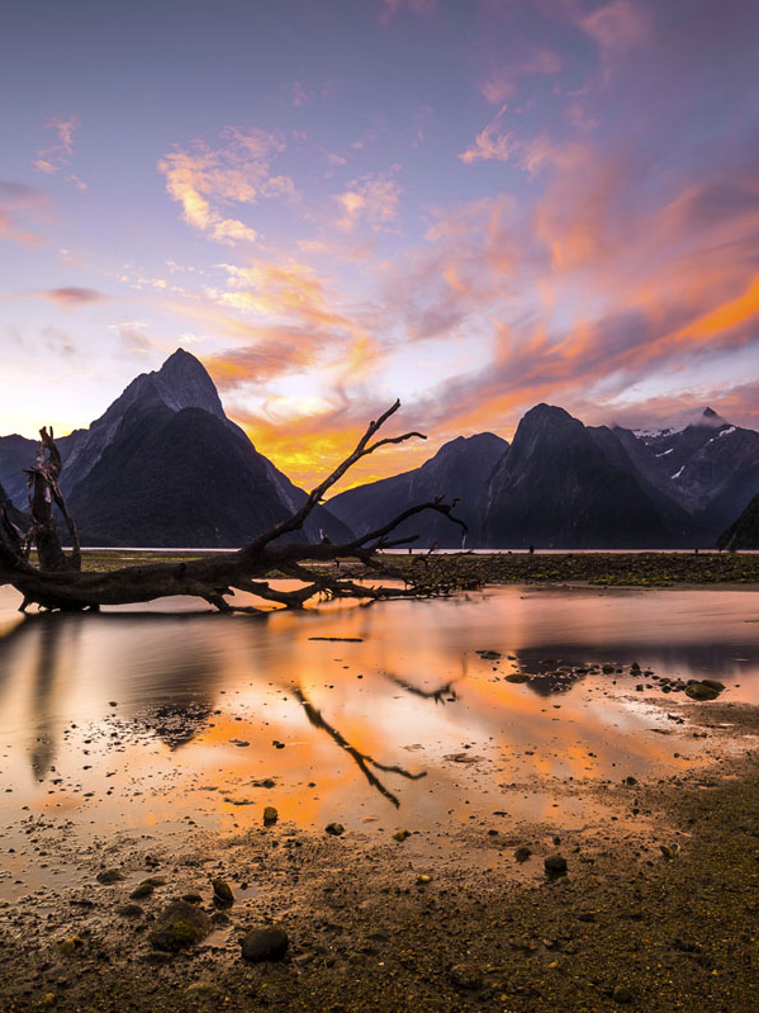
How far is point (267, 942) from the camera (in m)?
3.844
